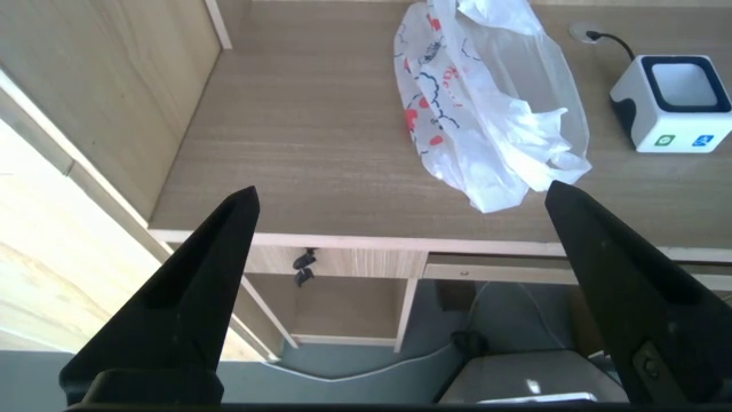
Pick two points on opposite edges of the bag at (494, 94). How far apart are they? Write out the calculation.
Real span ≈ 22.4 cm
Endpoints: (408, 123), (568, 70)
Apparent span = √((568 − 408)² + (123 − 70)²) = 169 px
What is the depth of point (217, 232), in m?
0.102
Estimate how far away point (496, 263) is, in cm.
49.5
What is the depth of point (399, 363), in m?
0.993
